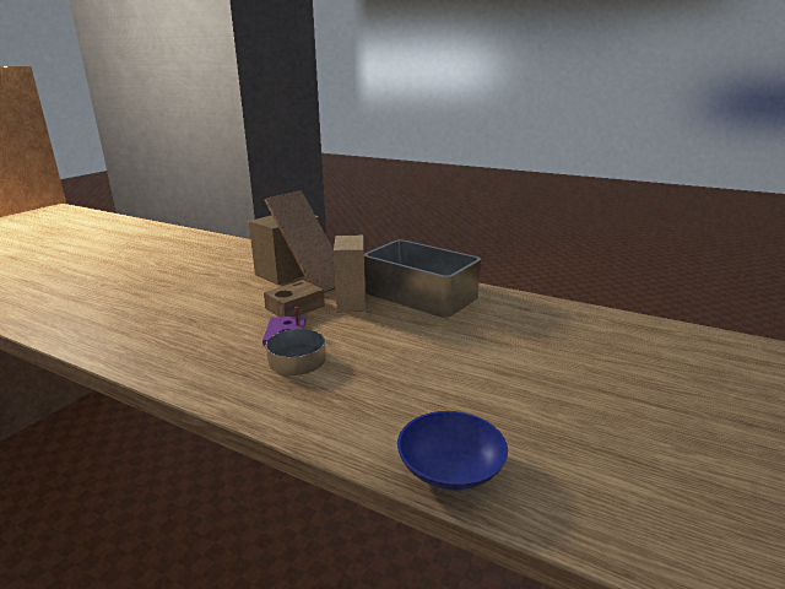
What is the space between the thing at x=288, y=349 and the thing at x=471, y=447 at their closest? about 189 mm
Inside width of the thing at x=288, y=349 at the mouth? about 76 mm
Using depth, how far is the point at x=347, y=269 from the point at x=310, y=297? about 80 mm
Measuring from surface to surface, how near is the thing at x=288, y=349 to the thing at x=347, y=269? about 115 mm
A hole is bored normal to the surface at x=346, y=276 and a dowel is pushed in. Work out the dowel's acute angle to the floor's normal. about 90°
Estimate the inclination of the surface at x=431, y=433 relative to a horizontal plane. about 44°
